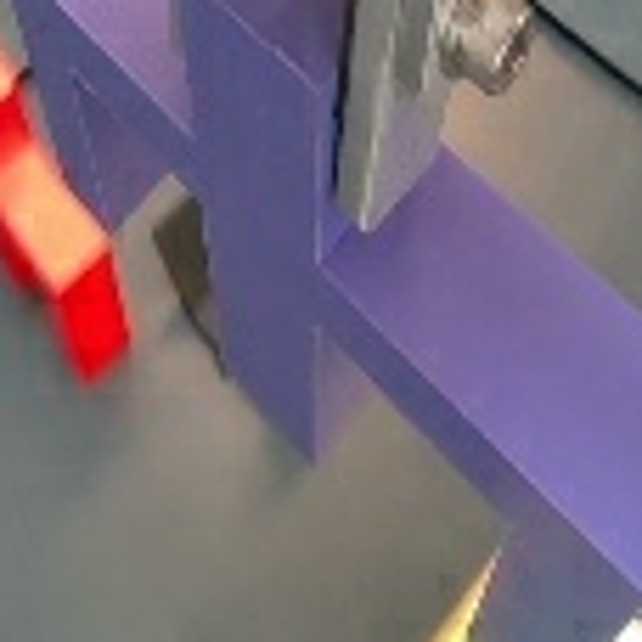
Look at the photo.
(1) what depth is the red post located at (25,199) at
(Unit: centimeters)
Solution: 40.6cm
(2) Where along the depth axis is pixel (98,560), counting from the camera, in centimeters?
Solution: 40.7cm
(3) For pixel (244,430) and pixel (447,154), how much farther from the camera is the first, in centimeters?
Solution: 26.6cm
